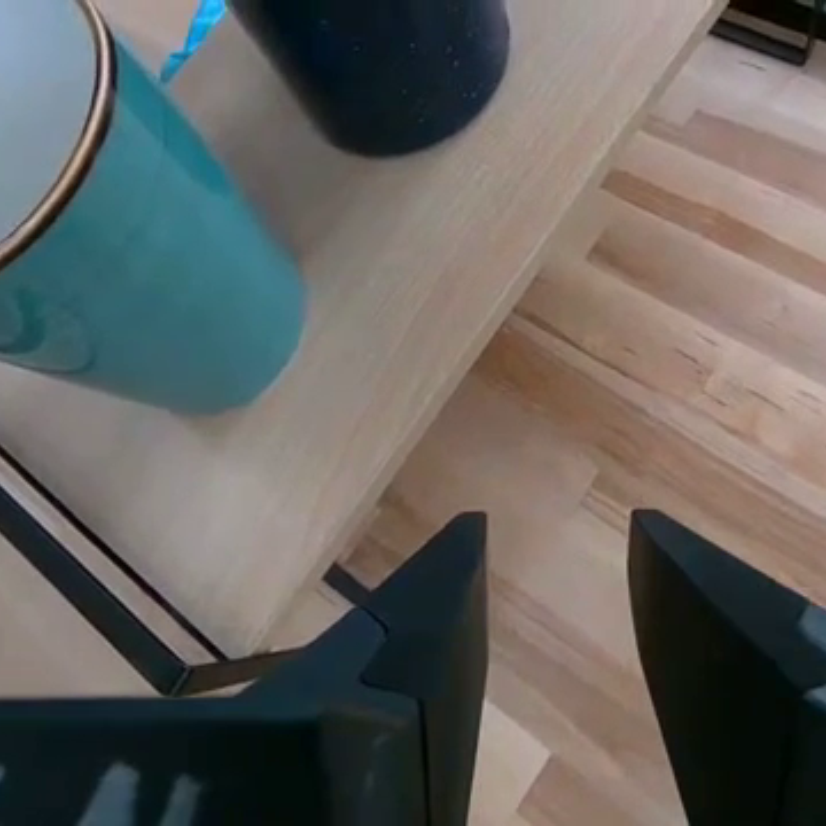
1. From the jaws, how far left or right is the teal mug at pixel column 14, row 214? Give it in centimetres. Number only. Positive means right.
-11.8
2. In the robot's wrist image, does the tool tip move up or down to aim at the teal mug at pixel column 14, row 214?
up
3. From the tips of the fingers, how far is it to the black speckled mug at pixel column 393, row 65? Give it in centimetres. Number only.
19.2
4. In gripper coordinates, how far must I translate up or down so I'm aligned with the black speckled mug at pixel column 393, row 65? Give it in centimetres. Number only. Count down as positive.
-7.7
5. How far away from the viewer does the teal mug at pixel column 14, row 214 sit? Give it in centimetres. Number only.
16.4
